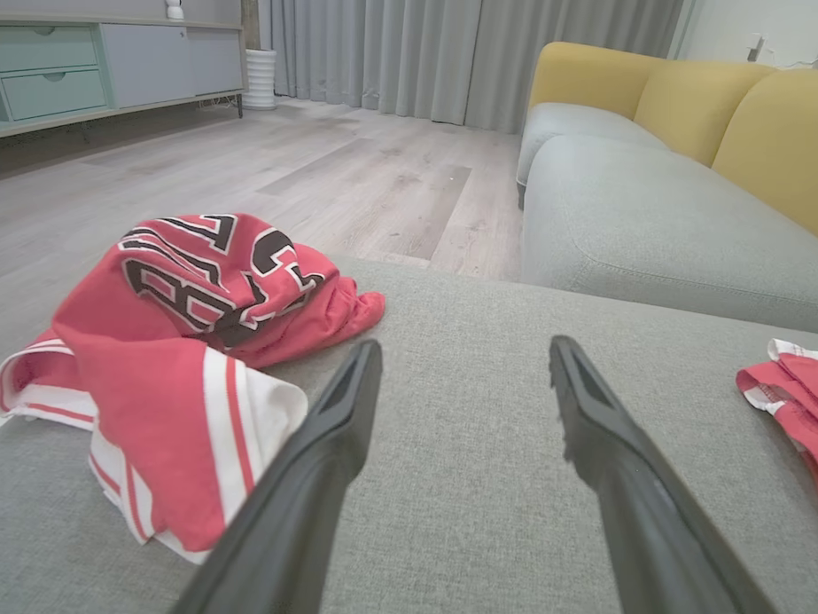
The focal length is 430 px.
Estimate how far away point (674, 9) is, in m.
3.016
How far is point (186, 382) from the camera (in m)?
0.175
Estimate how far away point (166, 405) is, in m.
0.169
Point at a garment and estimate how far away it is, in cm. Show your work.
Pixel: (208, 300)
Edge pixels: (94, 473), (274, 228)
Apparent size = √((274 − 94)² + (473 − 228)²) = 304 px
Physical size ≈ 15.8 cm
Depth = focal length × physical size / apparent size = 430 × 15.8 / 304 = 22.3 cm
